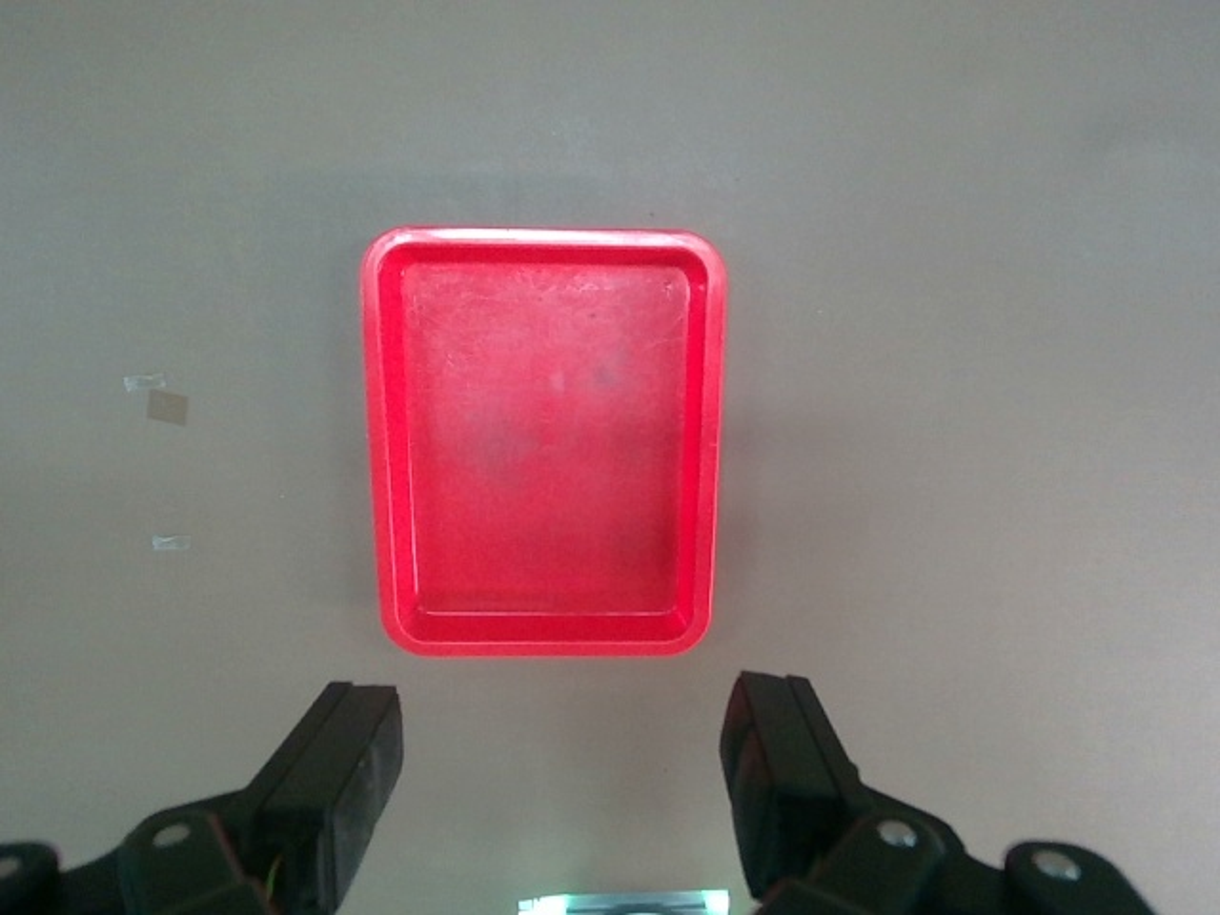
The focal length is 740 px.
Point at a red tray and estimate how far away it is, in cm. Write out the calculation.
Location: (544, 363)
Opposite edges: (544, 231), (544, 654)
Span in pixels = 654 - 231 = 423 px
Actual span ≈ 32.9 cm
Distance from the camera = focal length × actual span / span in pixels = 740 × 32.9 / 423 = 57.6 cm
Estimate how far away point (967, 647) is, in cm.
64.3
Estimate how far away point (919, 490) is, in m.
0.61
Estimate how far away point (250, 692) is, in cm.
63.1
